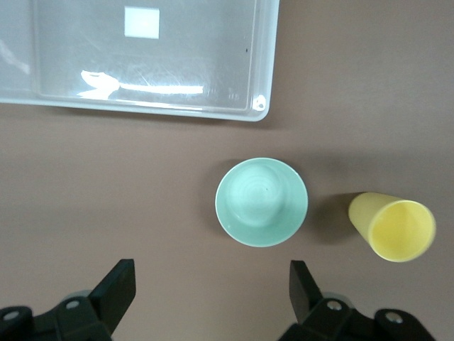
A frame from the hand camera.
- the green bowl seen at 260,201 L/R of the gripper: Right
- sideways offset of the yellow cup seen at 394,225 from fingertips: Right 9.2in
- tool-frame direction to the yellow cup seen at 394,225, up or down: Down
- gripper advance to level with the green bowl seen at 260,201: 9.3in
